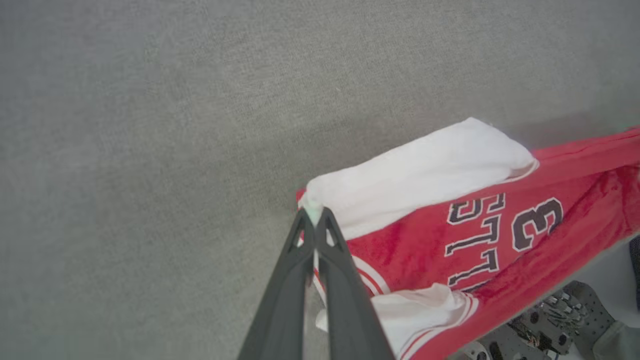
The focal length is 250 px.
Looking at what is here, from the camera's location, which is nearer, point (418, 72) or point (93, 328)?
point (93, 328)

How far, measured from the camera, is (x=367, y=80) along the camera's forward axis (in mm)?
236

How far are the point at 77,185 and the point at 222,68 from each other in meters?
0.16

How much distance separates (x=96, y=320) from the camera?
0.18 meters

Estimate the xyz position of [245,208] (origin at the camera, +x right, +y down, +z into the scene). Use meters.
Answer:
(-0.061, 0.032, 0.205)

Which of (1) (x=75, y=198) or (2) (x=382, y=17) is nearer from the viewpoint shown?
(1) (x=75, y=198)

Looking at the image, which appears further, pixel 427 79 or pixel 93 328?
pixel 427 79

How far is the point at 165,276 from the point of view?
0.19 metres

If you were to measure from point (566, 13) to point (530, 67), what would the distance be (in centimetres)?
13.2

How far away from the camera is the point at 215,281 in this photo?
0.20 metres

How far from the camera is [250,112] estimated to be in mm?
218

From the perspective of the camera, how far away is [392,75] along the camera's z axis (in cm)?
24.0

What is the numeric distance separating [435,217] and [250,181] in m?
0.16

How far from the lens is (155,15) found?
22.7 cm

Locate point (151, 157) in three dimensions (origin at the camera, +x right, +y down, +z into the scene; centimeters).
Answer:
(-13.9, -1.1, 20.3)

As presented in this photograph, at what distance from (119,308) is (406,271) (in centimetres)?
23.3

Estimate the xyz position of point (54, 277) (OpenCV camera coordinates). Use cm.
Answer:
(-21.0, 8.6, 18.1)

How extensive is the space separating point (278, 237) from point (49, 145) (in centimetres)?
21.0

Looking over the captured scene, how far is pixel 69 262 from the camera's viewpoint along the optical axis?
18.4cm

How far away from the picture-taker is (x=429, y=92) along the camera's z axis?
0.795 feet

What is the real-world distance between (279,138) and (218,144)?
0.05 meters
